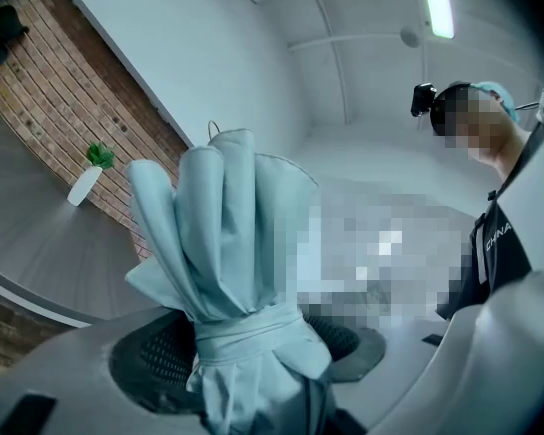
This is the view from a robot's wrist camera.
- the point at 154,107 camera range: 65.4 centimeters.
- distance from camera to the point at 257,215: 8.5 centimeters.
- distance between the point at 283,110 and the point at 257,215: 177.7 centimeters.
